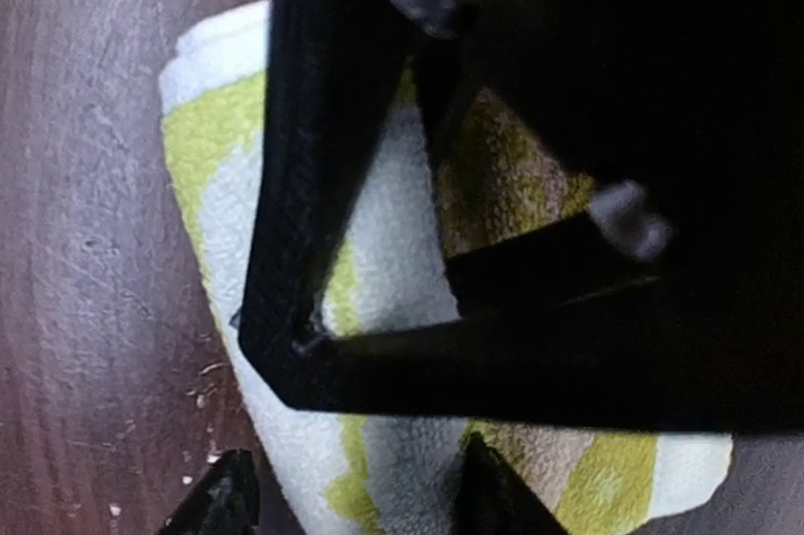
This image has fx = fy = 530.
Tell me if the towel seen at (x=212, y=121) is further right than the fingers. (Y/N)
N
